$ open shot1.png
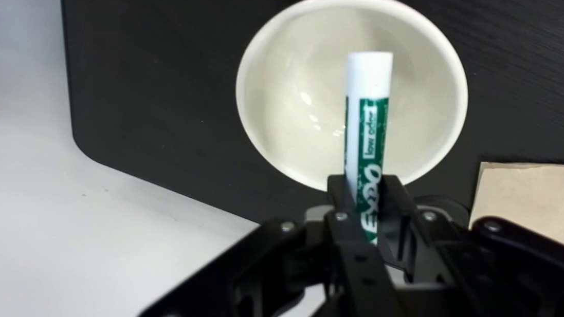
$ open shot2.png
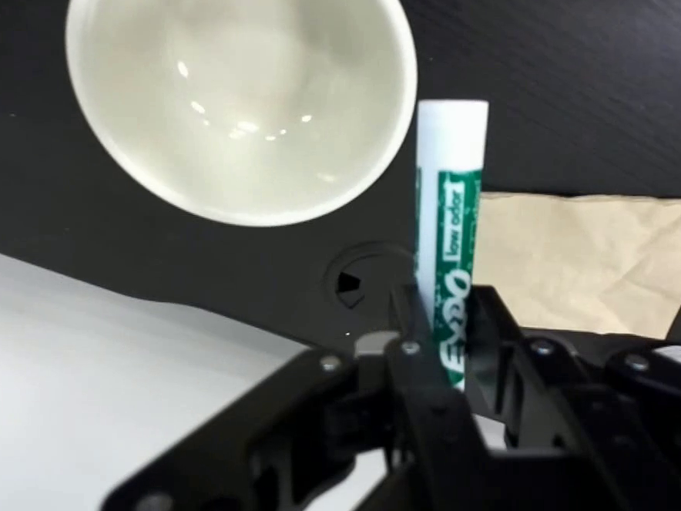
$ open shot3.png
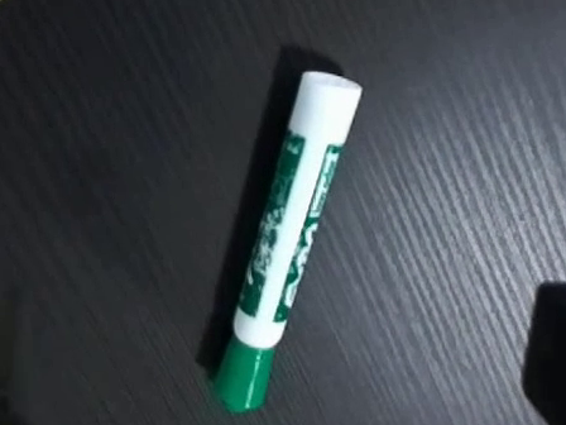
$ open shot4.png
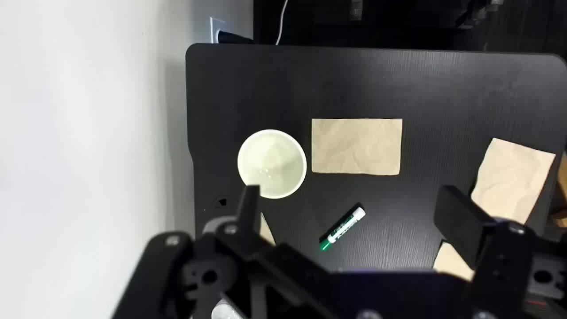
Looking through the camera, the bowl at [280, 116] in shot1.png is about 9.5 inches away.
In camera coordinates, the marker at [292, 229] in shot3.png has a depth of 11.6 inches.
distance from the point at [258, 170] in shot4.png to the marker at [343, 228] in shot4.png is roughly 8.2 inches
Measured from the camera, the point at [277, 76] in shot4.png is 24.2 inches away.
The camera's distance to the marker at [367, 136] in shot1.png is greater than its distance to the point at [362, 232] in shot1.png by 1.3 inches.
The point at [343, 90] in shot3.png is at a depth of 11.2 inches.
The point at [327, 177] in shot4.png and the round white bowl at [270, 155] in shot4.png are 4.7 inches apart.
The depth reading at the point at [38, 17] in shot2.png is 9.9 inches.
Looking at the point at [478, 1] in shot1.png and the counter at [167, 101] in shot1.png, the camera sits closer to the point at [478, 1] in shot1.png.
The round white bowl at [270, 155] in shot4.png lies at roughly 25.2 inches from the camera.
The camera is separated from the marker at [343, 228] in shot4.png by 25.9 inches.
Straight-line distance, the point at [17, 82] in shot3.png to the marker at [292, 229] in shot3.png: 3.8 inches.
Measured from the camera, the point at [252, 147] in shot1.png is 12.6 inches away.
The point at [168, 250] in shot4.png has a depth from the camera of 4.0 inches.
